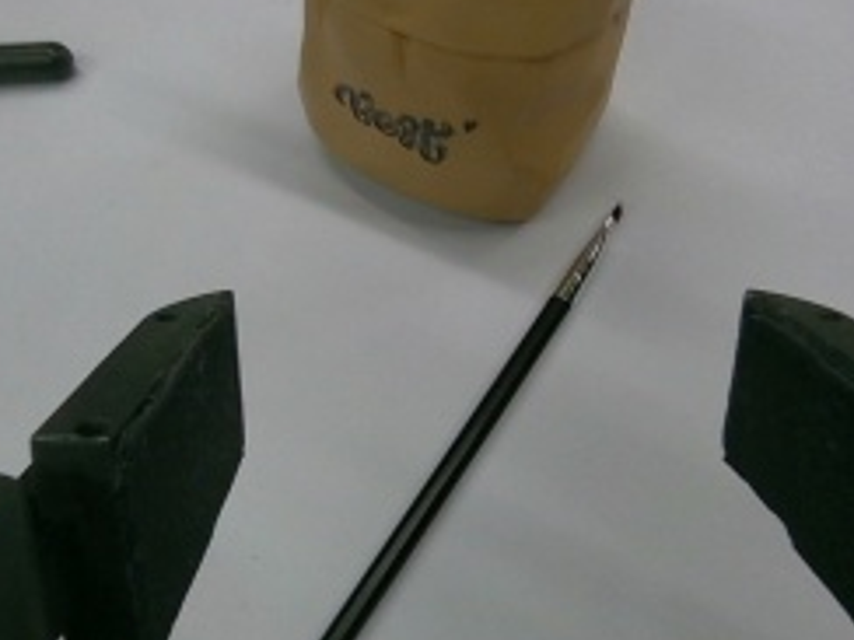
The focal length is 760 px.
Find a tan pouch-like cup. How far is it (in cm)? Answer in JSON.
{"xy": [467, 12], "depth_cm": 14.7}
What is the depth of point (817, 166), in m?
0.21
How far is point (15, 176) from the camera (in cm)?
21.9
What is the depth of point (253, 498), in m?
0.17
